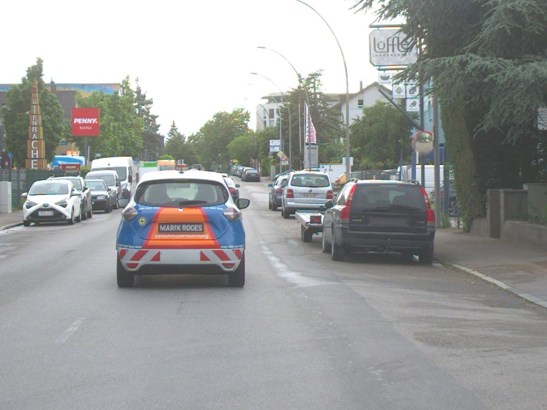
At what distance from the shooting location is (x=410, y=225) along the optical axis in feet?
83.1

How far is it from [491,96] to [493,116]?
382 centimetres

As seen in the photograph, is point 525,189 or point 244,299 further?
point 525,189

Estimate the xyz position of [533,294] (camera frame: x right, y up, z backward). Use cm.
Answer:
(350, -119, -1989)

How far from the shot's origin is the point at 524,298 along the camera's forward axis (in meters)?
19.5

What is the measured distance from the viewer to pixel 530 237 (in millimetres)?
29929

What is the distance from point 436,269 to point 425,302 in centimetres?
651

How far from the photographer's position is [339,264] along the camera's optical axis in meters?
25.6

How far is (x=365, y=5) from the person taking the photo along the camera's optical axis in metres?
28.9

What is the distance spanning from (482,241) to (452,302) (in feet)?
44.5

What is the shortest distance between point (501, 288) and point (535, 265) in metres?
3.62

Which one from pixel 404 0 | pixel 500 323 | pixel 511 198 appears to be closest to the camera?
pixel 500 323

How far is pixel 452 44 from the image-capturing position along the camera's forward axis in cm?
2993

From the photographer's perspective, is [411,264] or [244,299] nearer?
[244,299]

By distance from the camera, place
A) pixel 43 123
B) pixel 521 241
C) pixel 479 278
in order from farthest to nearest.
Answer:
pixel 43 123 > pixel 521 241 > pixel 479 278

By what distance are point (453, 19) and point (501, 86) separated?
1.61 m

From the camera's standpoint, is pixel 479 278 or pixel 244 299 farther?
pixel 479 278

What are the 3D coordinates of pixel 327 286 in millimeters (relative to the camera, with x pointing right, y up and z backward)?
(753, -1121, -20508)

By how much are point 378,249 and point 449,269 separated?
1.32m

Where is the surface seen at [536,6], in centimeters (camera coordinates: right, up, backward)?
(450, 338, -2536)

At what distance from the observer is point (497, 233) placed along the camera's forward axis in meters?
33.9

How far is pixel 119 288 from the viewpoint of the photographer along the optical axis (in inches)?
779

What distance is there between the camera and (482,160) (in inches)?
1316
